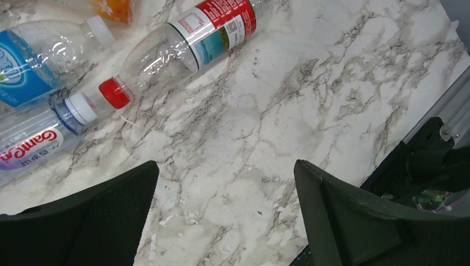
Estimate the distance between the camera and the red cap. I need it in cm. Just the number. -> 25.0
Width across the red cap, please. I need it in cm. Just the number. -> 1.9
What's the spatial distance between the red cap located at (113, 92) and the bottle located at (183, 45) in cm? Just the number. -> 8.9
